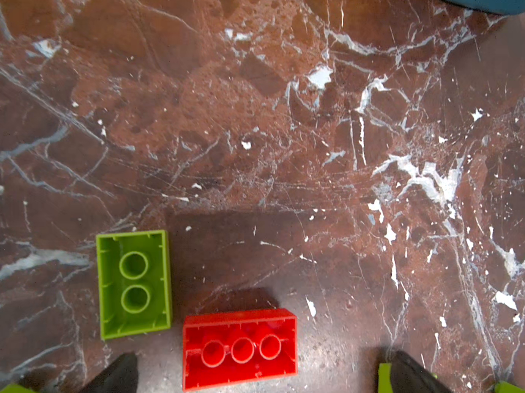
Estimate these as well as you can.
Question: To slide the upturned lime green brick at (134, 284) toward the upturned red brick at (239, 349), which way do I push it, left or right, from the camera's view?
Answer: Right.

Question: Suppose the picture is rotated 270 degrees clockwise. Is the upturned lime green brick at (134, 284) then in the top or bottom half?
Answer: Bottom.

